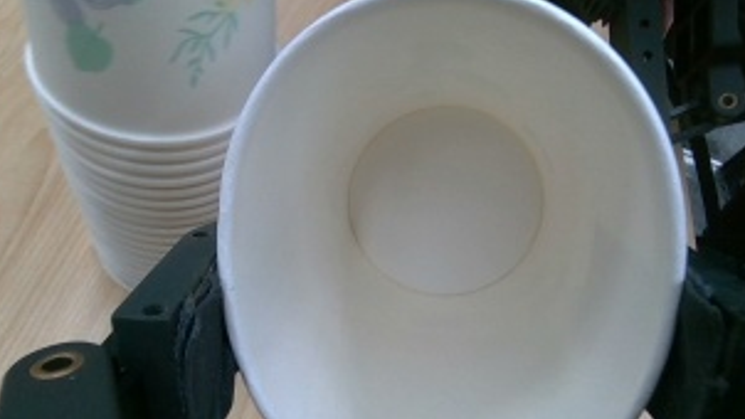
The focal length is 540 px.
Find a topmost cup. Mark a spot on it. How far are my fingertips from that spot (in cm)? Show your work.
Where the fingertips would meet: pixel (416, 277), depth ≈ 11.2 cm
Topmost cup: pixel (151, 25), depth ≈ 12.2 cm
Ahead = object depth − fingertip depth = 12.2 − 11.2 = 1.0 cm
Right of the fingertips ≈ -6.0 cm
Down from the fingertips ≈ -5.7 cm
Total distance = √(ahead² + right² + down²) = √(1.0² + (-6.0)² + (-5.7)²) = 8.3 cm
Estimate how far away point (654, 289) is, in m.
0.080
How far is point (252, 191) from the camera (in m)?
0.086
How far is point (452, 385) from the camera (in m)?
0.098
